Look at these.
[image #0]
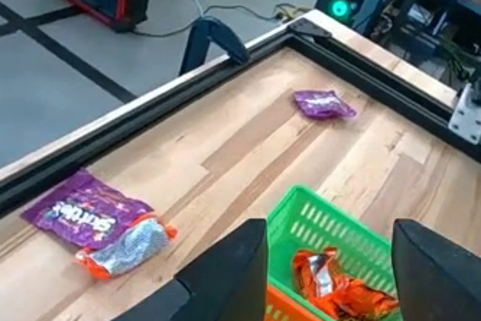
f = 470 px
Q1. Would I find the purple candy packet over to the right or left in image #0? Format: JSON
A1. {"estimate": "left"}

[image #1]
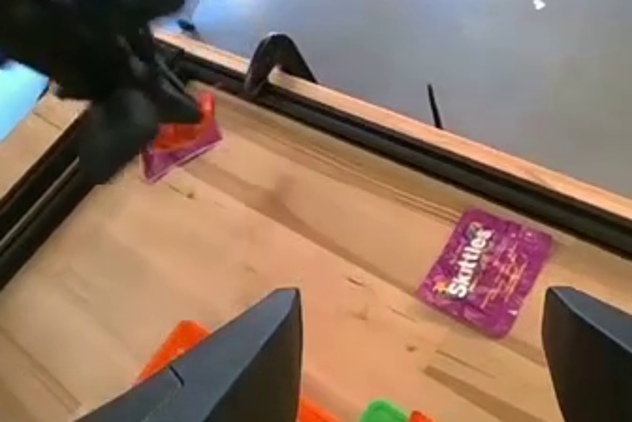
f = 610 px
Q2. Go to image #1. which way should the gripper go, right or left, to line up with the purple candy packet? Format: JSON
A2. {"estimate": "right"}

